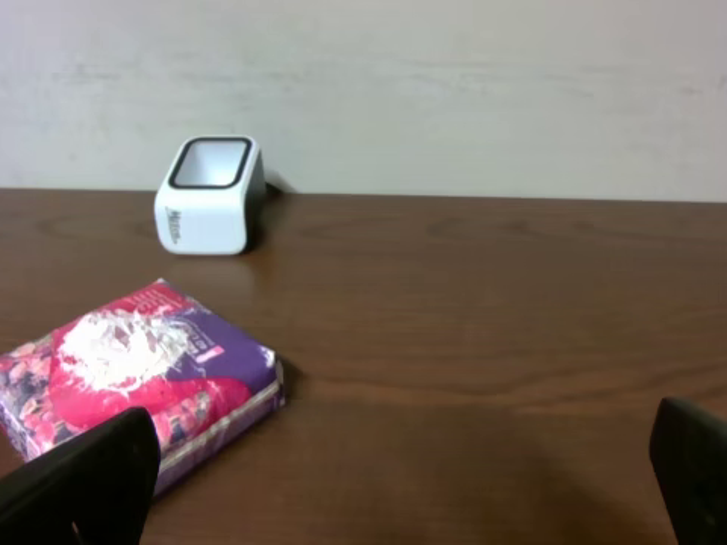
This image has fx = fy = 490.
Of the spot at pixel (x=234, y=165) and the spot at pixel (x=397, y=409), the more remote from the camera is the spot at pixel (x=234, y=165).
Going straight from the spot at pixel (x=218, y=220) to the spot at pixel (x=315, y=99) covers 0.188 meters.
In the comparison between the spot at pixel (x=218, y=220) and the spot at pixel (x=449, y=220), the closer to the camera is the spot at pixel (x=218, y=220).
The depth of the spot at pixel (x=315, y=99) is 0.558 meters.
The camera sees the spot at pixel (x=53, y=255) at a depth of 0.514 meters.
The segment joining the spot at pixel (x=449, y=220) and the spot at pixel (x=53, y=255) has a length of 0.412 meters.
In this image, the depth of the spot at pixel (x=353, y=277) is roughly 0.453 meters.
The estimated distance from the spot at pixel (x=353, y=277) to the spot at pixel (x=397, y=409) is 0.163 meters.
